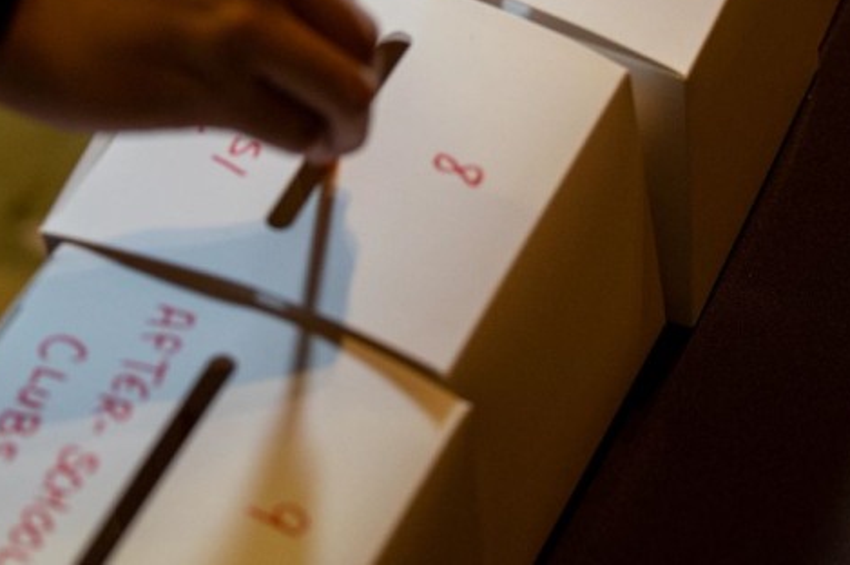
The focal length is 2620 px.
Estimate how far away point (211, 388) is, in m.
0.941
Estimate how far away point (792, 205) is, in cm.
112.5
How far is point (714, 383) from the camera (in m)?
1.084
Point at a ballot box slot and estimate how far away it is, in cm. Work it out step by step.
Location: (318, 169)
Edge pixels: (274, 229), (405, 33)
Span in pixels = √((405 - 274)² + (229 - 33)²) = 236 px
True span ≈ 8.8 cm
Depth = focal length × true span / span in pixels = 2620 × 8.8 / 236 = 97.7 cm
